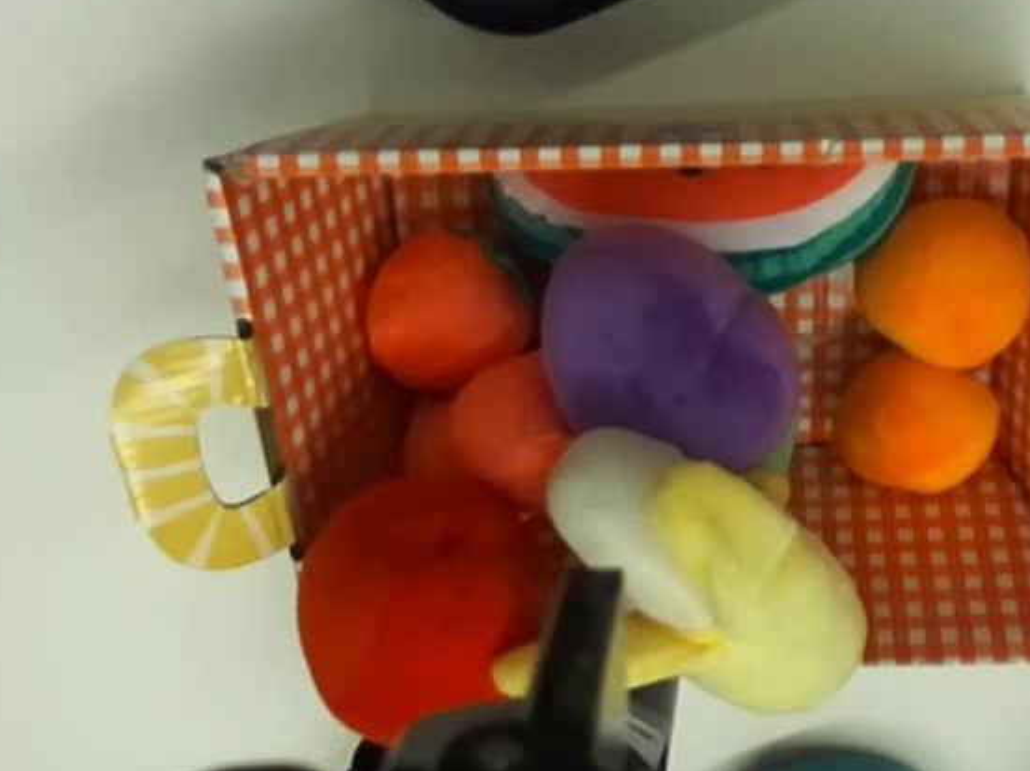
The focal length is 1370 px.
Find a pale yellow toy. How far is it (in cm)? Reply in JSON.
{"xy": [764, 598], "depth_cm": 36.9}
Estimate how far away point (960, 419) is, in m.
0.459
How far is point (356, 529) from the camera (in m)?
0.389
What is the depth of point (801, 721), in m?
0.593
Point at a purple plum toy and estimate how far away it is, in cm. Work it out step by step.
Pixel: (669, 347)
Edges: (542, 309), (798, 375)
Apparent size = √((798 - 542)² + (375 - 309)²) = 264 px
Real size ≈ 7.5 cm
Depth = focal length · real size / apparent size = 1370 · 7.5 / 264 = 38.9 cm
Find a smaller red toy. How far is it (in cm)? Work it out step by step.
Pixel: (444, 311)
Edges: (368, 349), (505, 273)
Apparent size = √((505 - 368)² + (349 - 273)²) = 157 px
Real size ≈ 5.0 cm
Depth = focal length · real size / apparent size = 1370 · 5.0 / 157 = 43.6 cm
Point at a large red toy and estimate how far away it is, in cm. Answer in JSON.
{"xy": [414, 598], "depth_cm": 37.8}
